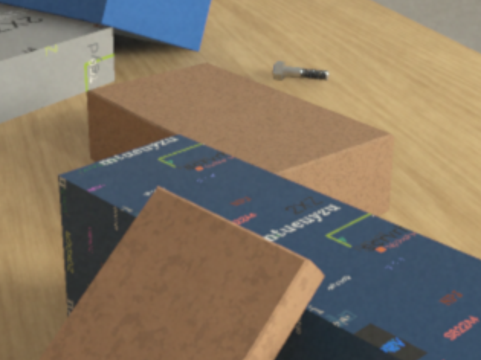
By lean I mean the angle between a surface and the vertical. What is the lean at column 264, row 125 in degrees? ~90 deg.
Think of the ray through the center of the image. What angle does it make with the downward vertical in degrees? ~65 deg.
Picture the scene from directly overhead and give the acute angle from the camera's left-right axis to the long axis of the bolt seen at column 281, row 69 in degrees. ~17 deg.
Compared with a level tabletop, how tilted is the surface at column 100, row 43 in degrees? ~90 deg.
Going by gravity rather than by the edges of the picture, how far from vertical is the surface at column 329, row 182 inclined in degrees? ~0 deg.
